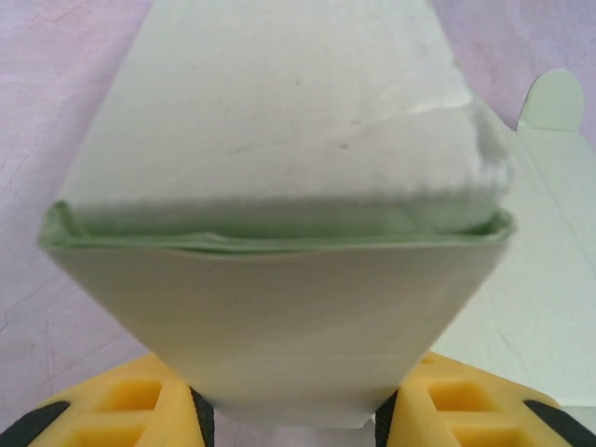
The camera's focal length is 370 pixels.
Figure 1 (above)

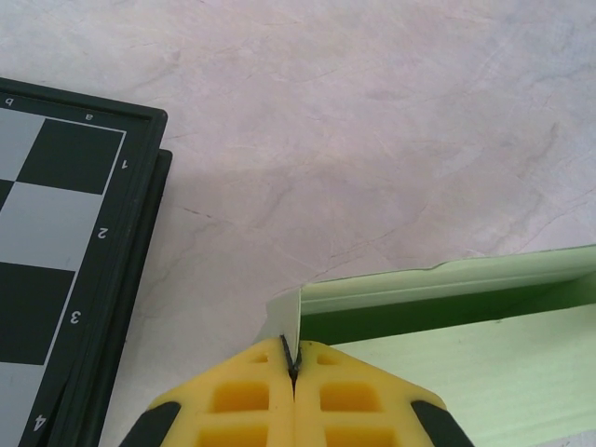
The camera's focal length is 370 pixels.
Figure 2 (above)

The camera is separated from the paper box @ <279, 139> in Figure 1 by 43 millimetres.
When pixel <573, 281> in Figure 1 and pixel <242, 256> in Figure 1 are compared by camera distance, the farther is pixel <573, 281> in Figure 1.
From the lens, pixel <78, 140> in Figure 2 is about 190 millimetres away.
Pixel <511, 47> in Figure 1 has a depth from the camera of 268 millimetres.
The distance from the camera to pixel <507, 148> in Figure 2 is 320 millimetres.
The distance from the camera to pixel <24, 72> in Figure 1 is 228 millimetres.
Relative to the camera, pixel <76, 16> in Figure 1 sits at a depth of 262 millimetres.
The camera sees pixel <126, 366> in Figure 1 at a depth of 73 millimetres.
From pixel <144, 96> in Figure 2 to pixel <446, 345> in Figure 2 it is 249 millimetres.
